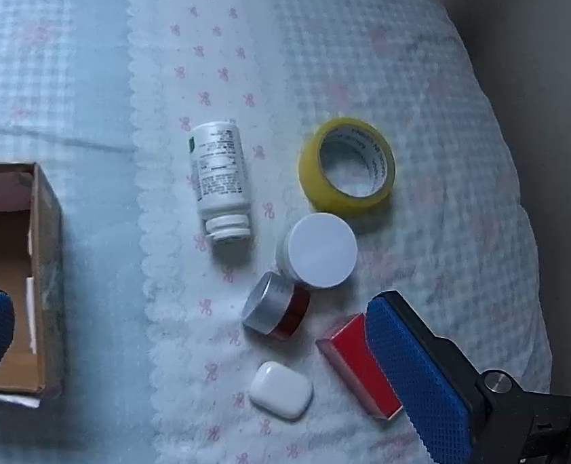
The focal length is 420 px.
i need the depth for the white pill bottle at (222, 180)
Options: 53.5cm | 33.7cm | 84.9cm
33.7cm
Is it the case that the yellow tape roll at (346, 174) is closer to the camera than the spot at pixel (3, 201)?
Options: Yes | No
No
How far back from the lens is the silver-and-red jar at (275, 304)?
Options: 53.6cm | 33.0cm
33.0cm
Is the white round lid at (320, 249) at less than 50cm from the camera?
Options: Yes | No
Yes
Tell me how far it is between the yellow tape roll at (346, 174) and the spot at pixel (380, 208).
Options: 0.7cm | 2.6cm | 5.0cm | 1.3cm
5.0cm
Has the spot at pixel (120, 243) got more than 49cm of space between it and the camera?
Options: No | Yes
No
